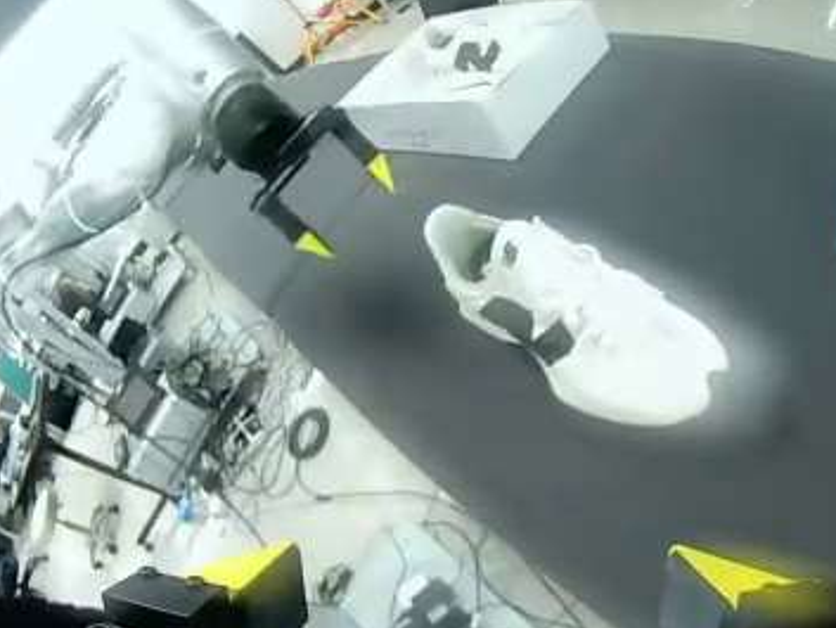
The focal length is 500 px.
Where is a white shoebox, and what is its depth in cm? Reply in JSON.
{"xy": [403, 84], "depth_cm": 81.7}
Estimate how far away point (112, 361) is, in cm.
178.5
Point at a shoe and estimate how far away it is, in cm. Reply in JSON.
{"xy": [626, 356], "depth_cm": 35.0}
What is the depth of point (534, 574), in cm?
105.8
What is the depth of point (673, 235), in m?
0.455
